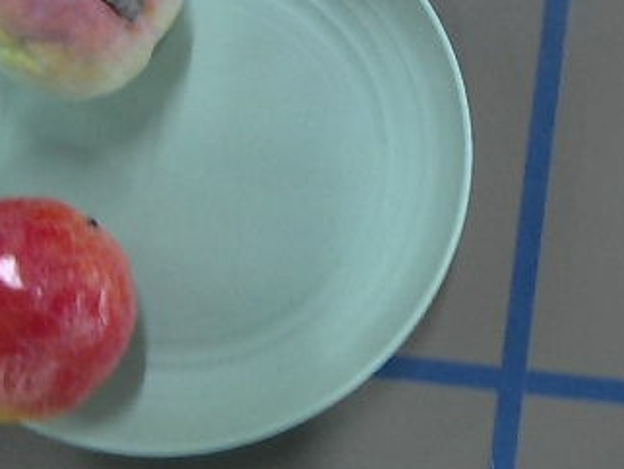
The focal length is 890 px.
closer to viewer the spot at pixel [10, 371] vs the spot at pixel [407, 92]	the spot at pixel [10, 371]
closer to viewer the spot at pixel [70, 78] vs the spot at pixel [33, 148]	the spot at pixel [70, 78]
3D dist the spot at pixel [124, 82] to the spot at pixel [70, 78]	2 centimetres
the spot at pixel [124, 82] range from camera	34 centimetres
